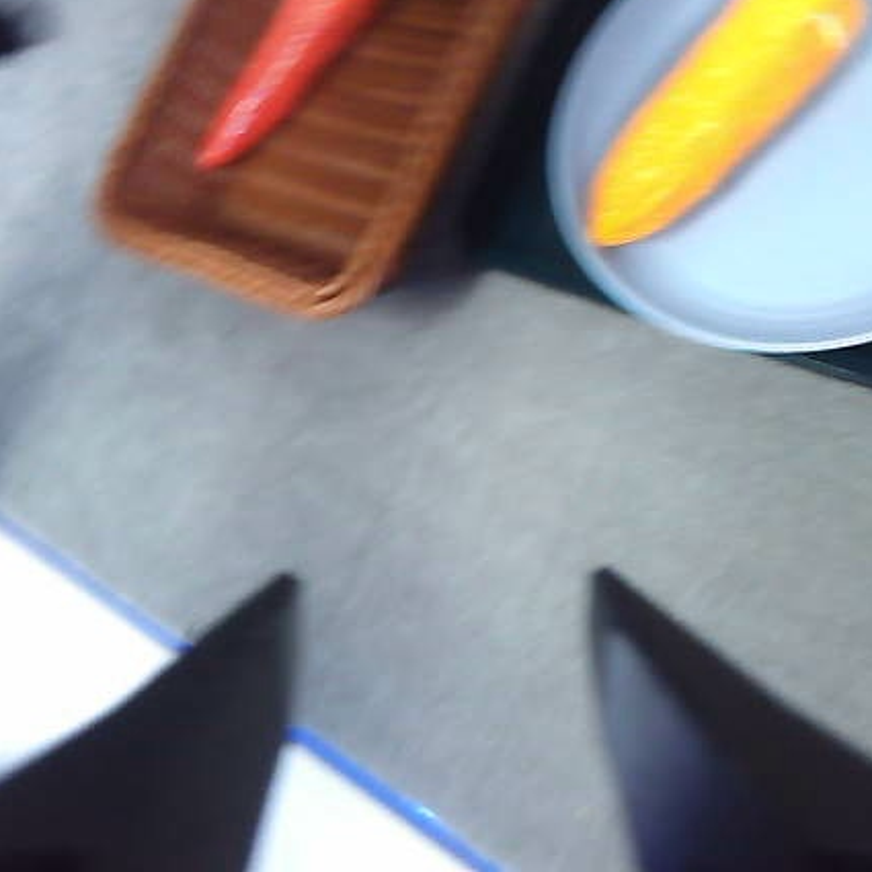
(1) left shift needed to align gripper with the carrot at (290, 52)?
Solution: Yes.
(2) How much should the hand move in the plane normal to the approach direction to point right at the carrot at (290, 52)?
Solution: 7.7 centimeters left; 5.5 centimeters up.
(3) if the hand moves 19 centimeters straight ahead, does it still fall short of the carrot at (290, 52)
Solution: Yes.
